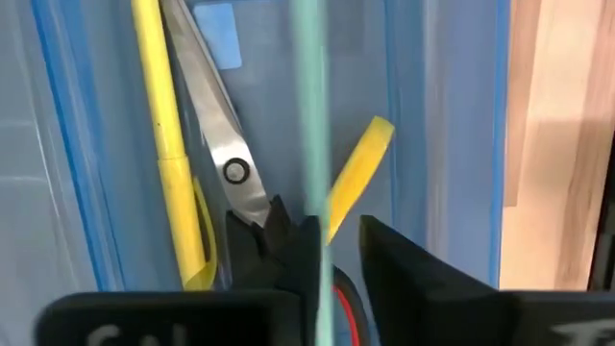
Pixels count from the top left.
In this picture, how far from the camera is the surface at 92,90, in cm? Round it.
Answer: About 12 cm
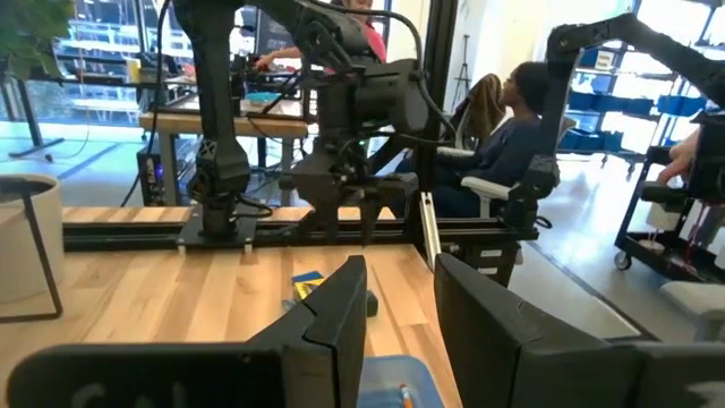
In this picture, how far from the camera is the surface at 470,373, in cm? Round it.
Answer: About 8 cm
